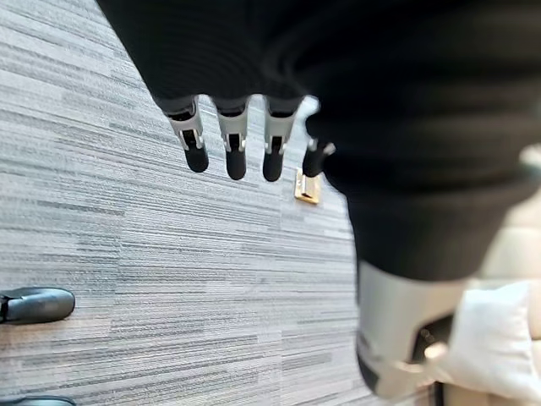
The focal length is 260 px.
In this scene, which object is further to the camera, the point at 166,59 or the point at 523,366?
the point at 523,366

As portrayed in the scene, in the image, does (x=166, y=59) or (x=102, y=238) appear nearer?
(x=166, y=59)

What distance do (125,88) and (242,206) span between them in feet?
1.262

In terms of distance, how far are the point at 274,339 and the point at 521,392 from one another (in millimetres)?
915

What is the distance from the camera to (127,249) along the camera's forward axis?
0.575 meters

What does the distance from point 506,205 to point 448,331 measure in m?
0.036

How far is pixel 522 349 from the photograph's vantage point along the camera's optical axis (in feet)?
2.973

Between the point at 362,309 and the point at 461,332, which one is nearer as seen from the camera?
the point at 362,309

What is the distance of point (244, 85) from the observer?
85 mm

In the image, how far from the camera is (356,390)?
0.958 m

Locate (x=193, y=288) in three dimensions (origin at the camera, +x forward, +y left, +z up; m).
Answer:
(0.650, 0.198, -0.172)

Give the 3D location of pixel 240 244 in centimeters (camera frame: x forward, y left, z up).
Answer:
(73.5, 9.7, -7.4)

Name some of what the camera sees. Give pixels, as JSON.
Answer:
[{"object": "white cushion", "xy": [494, 342]}]

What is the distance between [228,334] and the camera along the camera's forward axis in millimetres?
691

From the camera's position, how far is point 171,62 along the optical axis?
77 millimetres

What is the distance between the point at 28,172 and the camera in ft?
1.630

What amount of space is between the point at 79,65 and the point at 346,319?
1031 mm

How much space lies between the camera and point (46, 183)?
51.0 centimetres
